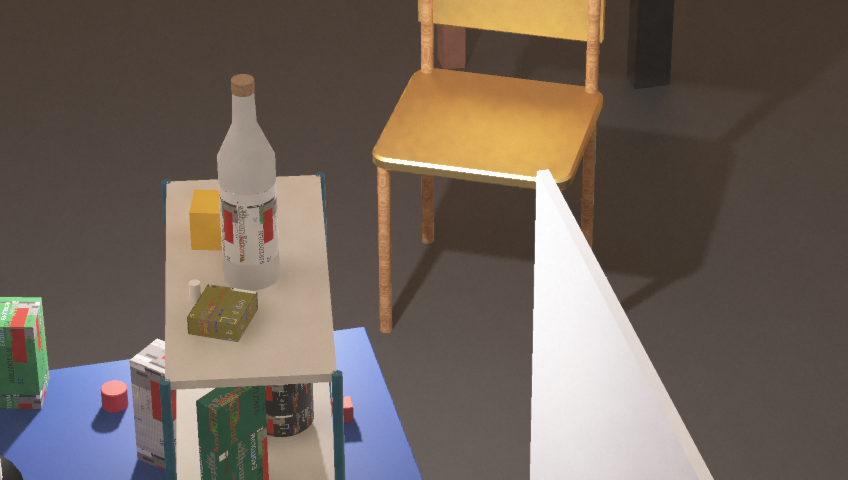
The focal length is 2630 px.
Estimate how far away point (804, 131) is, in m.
6.647
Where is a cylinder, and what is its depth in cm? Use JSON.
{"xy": [114, 396], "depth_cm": 419.2}
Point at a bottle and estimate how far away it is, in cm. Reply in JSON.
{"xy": [247, 196], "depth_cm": 343.5}
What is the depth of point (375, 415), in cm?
420.2
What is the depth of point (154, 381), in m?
3.996
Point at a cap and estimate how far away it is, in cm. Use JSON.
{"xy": [194, 290], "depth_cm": 347.9}
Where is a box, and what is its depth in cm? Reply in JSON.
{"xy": [222, 313], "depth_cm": 342.0}
